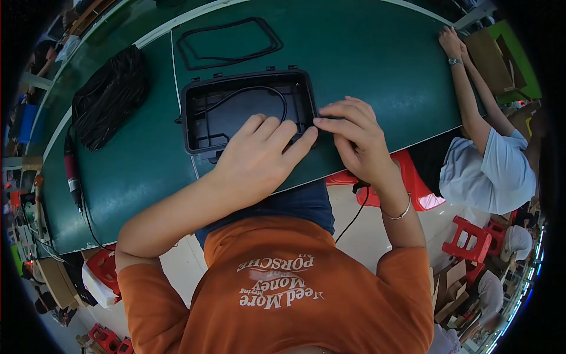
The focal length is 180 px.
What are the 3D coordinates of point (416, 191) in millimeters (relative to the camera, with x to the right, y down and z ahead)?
(565, 55, 567)

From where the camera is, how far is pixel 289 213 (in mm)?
461

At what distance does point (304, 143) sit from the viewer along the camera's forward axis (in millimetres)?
204

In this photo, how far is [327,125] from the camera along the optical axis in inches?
8.35

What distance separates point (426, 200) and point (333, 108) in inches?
28.13

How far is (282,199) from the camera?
457mm

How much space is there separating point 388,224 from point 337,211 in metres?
0.79

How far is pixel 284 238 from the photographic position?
0.32 meters

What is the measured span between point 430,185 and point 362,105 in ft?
1.83

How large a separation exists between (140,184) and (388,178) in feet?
1.37

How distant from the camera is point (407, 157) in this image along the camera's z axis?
1.931 feet

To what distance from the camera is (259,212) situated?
0.44 meters

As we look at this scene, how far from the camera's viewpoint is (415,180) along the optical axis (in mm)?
562

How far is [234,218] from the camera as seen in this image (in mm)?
438

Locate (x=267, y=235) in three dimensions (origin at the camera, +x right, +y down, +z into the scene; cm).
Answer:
(-1.7, 11.1, 33.4)

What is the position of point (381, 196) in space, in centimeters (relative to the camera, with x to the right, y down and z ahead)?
(16.5, 3.0, 25.0)
